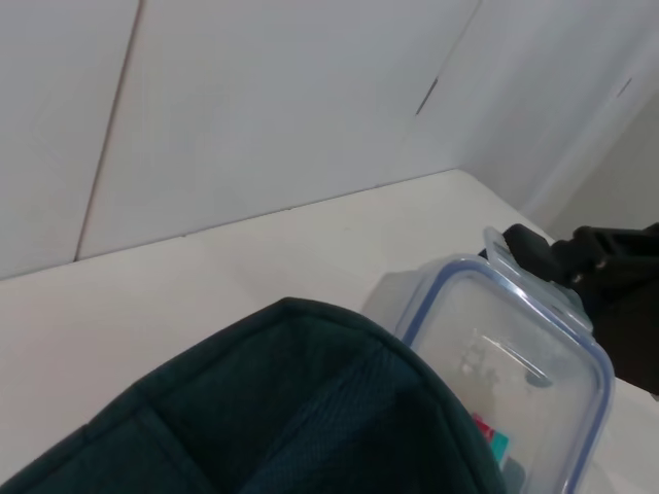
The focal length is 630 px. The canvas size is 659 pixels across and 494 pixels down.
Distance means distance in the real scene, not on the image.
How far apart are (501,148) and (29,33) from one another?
2.539 feet

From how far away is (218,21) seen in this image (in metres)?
0.40

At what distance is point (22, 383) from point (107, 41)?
0.682 ft

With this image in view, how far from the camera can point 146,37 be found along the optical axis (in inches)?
14.56

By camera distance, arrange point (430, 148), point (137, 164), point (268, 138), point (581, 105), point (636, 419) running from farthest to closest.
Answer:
point (581, 105) → point (430, 148) → point (636, 419) → point (268, 138) → point (137, 164)

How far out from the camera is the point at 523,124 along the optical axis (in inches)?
37.49

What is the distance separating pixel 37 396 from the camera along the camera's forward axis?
0.38 meters

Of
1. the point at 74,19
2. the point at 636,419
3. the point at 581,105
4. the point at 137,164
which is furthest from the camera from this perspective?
the point at 581,105

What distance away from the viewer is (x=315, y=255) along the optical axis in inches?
24.01

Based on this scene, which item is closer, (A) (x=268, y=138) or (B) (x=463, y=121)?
(A) (x=268, y=138)

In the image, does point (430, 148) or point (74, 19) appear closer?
point (74, 19)

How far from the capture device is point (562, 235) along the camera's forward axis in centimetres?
173.3

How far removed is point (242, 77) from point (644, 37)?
90.0 cm

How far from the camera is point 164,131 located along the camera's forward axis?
0.43 meters

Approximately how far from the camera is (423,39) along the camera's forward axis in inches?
22.86

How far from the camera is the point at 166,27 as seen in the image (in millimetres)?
374

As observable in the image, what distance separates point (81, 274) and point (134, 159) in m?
0.10

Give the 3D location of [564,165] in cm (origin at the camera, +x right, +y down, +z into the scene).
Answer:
(51.3, -18.0, 134.5)

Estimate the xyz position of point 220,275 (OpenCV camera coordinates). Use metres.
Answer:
(-0.087, 0.022, 0.531)

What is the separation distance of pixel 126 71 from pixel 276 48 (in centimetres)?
11.9

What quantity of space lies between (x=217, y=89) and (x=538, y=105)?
0.64 meters

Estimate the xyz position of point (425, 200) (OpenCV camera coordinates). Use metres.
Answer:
(0.131, -0.064, 0.801)

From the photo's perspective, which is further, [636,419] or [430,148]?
[430,148]
